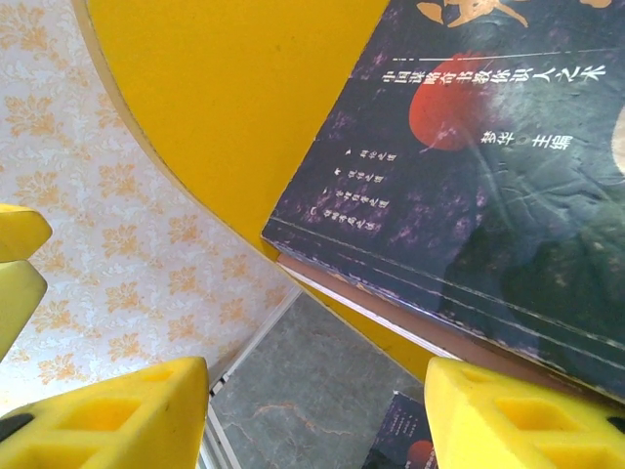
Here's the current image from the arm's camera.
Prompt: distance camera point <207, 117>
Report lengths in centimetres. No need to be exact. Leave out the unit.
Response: 12

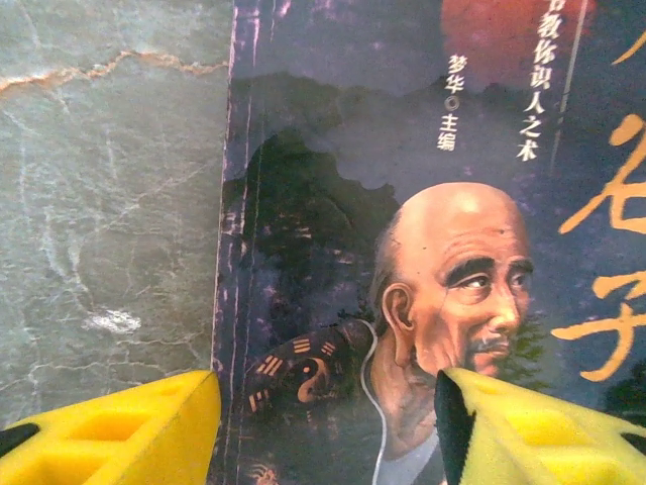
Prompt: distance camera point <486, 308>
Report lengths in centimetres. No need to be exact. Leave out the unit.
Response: 10

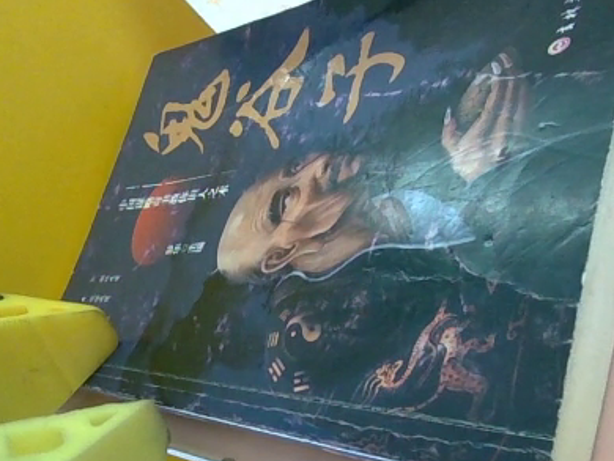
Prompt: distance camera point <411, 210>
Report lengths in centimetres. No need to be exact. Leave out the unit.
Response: 14

